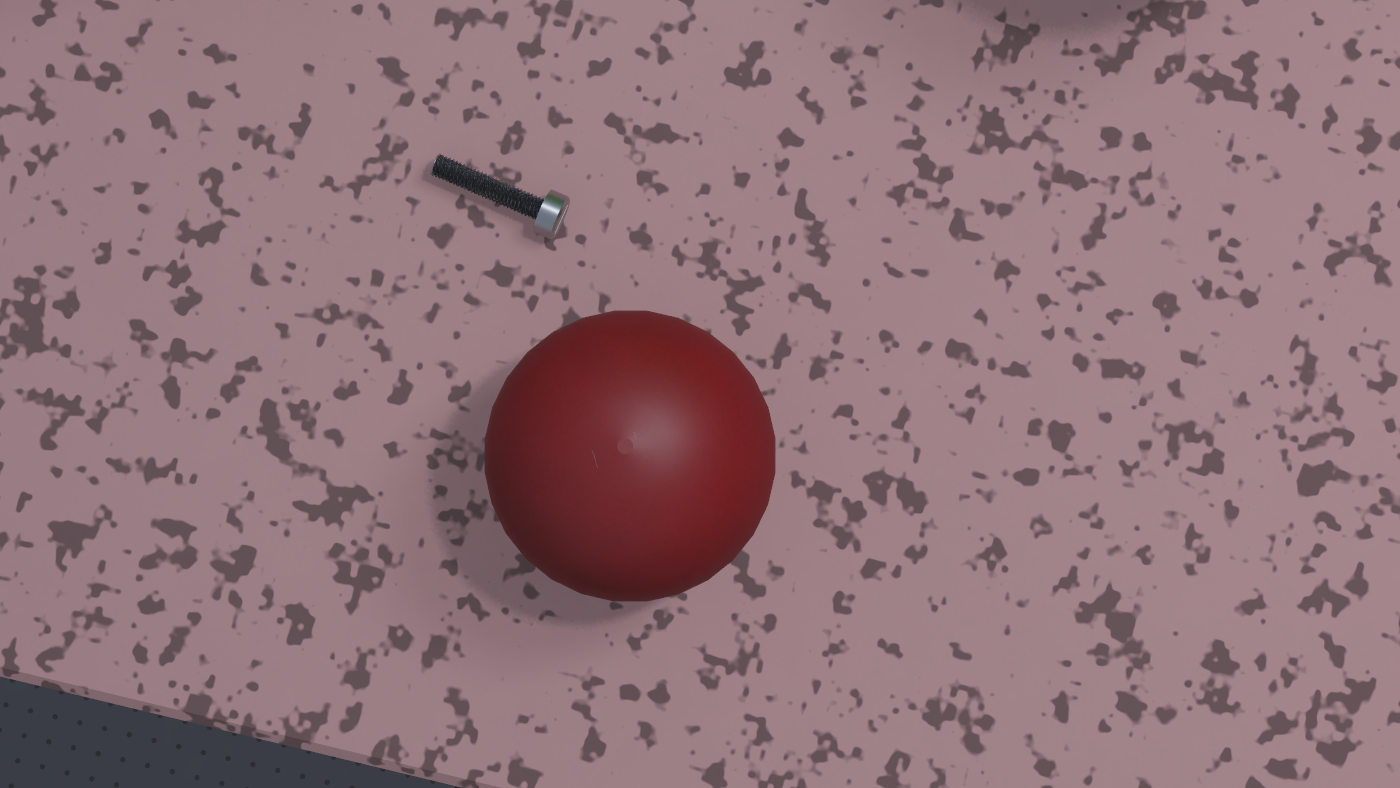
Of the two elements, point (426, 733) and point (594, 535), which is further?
point (426, 733)

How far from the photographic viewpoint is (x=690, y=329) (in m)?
0.524

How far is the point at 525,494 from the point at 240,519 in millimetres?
78

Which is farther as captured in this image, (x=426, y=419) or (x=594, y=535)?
(x=426, y=419)

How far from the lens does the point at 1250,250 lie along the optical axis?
56.3 cm

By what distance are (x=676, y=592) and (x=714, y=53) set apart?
0.384 feet

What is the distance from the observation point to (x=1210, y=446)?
0.559 m

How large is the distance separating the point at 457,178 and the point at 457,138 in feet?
0.037

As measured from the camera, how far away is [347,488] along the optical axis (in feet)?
1.839

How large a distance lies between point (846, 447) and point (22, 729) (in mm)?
875

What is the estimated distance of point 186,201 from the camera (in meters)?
0.566

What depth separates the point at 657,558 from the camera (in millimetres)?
511

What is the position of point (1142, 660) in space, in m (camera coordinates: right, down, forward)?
(0.090, 0.054, 0.556)

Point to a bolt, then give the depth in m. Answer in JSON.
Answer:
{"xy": [506, 195], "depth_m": 0.559}

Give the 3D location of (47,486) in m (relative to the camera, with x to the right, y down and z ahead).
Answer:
(-0.134, 0.019, 0.561)

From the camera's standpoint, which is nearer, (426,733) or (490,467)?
(490,467)

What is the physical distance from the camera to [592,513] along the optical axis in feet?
1.660

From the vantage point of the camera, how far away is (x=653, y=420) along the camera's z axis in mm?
505
